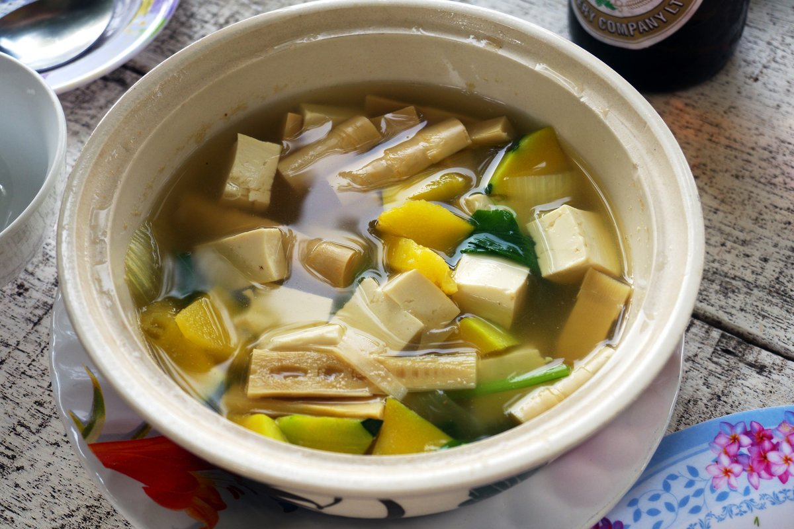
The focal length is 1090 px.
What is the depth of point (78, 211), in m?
0.328
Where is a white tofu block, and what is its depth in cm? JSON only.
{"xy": [282, 309], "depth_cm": 36.8}
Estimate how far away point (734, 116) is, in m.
0.448
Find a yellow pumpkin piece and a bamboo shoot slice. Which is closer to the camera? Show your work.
Yellow pumpkin piece: at (325, 433), depth ≈ 33.1 cm
Bamboo shoot slice: at (410, 155), depth ≈ 39.9 cm
Depths: 33.1 < 39.9
Closer: yellow pumpkin piece
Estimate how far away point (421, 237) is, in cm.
38.0
